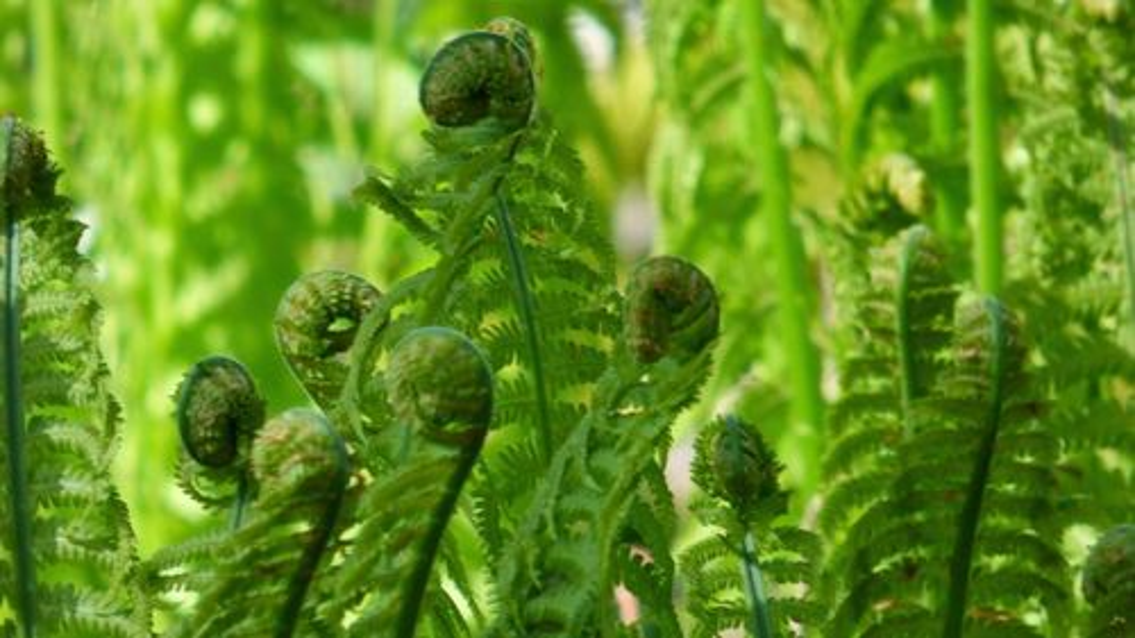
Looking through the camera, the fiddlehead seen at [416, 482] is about 1.10 meters away.
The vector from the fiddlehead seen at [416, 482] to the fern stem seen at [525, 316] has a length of 0.18 meters.
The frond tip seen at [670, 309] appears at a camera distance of 1.15 meters.
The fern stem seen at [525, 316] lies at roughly 1.28 meters from the camera.
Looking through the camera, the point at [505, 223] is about 1.26 meters away.
